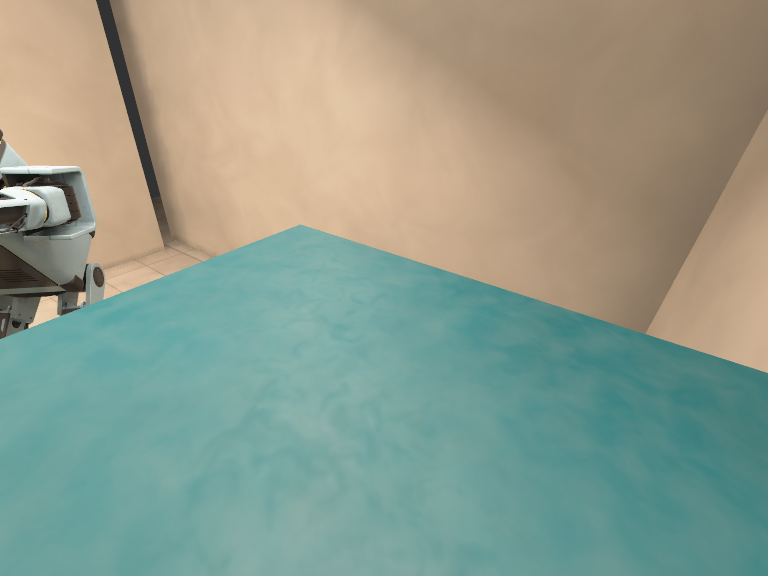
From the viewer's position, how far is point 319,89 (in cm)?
179.2

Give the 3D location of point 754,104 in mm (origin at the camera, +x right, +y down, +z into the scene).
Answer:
(1084, -537, 1040)

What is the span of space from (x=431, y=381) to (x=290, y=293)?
0.212 metres

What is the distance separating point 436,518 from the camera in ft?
0.734

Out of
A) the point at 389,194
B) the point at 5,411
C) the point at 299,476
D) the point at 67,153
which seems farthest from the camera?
the point at 67,153

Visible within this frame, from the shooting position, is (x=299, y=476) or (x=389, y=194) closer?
(x=299, y=476)

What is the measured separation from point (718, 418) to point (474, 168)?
54.72 inches

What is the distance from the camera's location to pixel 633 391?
0.330m

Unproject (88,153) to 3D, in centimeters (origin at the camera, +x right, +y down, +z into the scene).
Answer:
(-197.9, -90.1, 237.9)

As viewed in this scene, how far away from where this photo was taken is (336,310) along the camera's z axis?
1.361 feet

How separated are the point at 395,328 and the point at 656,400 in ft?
0.824

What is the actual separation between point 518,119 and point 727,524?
1.433 meters

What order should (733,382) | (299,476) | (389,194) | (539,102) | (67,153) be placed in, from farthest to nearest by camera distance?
1. (67,153)
2. (389,194)
3. (539,102)
4. (733,382)
5. (299,476)

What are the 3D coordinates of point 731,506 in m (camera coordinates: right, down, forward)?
(0.236, 0.149, 0.242)

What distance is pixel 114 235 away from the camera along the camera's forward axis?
2.664m

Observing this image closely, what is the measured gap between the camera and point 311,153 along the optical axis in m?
1.984

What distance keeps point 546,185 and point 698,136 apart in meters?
0.461

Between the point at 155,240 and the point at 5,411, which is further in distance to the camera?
the point at 155,240

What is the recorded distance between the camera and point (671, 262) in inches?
51.24

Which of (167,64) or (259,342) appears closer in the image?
(259,342)

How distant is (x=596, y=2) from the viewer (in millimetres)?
1130

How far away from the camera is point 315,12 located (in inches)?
64.54

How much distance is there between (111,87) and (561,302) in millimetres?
3066
